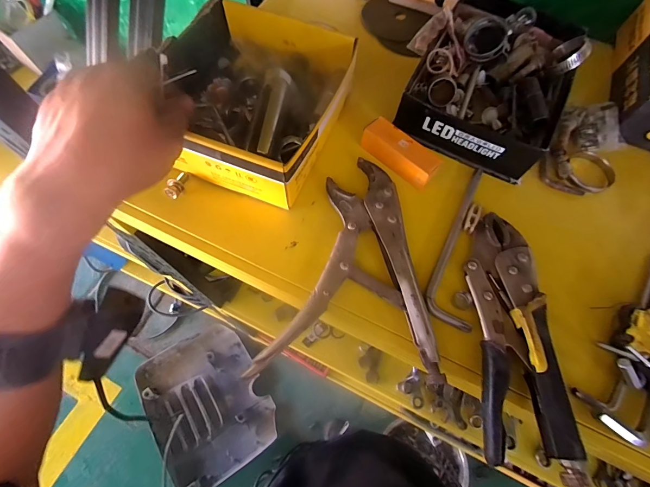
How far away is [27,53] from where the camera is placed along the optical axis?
920 mm

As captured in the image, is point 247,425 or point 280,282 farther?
point 247,425

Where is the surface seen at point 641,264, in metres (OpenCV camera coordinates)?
(0.301, 0.020, 0.313)

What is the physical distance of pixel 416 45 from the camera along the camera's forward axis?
35.9 centimetres

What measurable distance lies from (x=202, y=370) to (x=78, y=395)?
1.615ft

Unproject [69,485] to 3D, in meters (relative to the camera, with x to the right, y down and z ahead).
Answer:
(-0.923, 0.874, 1.186)

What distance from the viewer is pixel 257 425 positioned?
1.344 m

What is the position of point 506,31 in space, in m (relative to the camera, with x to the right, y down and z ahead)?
(0.205, -0.240, 0.372)

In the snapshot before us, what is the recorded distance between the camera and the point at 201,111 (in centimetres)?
32.2

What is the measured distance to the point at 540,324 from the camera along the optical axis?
0.265 meters

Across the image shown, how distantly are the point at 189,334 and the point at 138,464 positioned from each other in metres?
0.512

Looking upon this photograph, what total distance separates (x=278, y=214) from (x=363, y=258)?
9.3 cm

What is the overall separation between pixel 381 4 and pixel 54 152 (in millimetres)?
449

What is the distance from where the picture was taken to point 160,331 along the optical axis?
58.12 inches

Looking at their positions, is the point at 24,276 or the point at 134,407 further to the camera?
the point at 134,407

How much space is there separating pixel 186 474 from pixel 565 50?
5.215ft

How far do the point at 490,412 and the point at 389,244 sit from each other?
14.9cm

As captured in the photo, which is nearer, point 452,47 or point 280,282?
point 280,282

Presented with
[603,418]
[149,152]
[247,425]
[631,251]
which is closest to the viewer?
[149,152]

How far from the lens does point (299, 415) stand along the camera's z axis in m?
1.424

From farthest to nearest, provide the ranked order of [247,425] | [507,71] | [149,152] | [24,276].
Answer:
[247,425], [507,71], [149,152], [24,276]

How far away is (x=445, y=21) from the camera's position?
1.180 ft

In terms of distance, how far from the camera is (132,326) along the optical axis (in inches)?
9.77
